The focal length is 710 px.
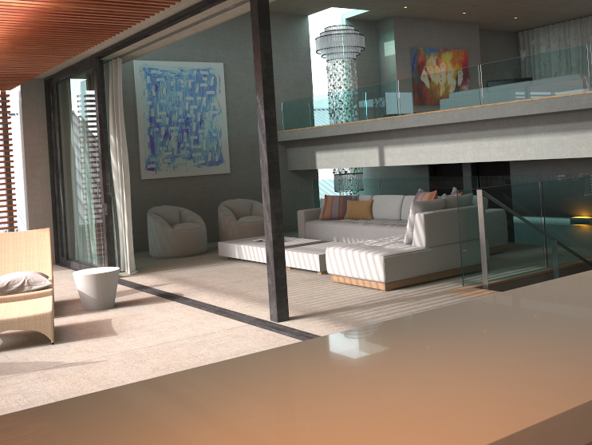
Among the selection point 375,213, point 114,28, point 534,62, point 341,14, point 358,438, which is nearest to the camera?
point 358,438

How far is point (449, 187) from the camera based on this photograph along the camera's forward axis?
11.0 meters

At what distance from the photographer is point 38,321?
6043 mm

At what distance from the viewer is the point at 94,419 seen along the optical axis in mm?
1483

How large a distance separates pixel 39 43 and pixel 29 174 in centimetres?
436

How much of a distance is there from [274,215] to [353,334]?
4201 millimetres

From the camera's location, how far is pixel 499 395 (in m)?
1.44

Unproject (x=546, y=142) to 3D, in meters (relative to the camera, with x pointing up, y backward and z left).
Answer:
(1.01, -8.80, -3.19)

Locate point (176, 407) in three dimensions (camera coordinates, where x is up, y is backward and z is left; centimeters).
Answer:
(-38, -152, 25)

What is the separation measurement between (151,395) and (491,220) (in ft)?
20.8

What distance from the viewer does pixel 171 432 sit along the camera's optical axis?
1377 millimetres

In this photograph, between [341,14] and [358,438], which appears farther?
[341,14]

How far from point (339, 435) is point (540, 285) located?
143cm

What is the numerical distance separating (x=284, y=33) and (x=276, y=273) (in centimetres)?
855

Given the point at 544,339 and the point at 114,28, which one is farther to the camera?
the point at 114,28

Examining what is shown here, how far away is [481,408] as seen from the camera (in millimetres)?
1375

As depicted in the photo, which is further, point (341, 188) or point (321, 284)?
point (341, 188)

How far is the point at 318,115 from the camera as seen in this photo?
1267cm

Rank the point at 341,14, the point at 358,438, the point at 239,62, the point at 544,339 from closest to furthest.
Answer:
1. the point at 358,438
2. the point at 544,339
3. the point at 239,62
4. the point at 341,14

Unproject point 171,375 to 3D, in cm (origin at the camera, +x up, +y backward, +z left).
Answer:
(-36, -175, 30)

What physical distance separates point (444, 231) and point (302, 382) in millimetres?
6235

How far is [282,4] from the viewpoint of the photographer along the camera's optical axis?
1281 centimetres

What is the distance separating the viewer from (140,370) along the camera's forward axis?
5163 millimetres
